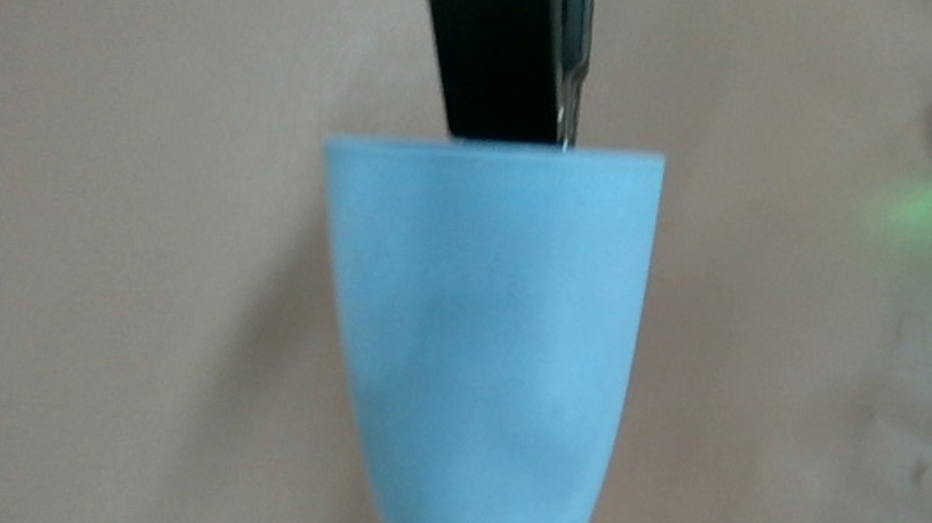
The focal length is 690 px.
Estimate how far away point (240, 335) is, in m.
0.490
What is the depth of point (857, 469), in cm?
66.0
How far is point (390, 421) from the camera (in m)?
0.203
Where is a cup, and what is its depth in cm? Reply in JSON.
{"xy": [492, 261], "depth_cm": 17.9}
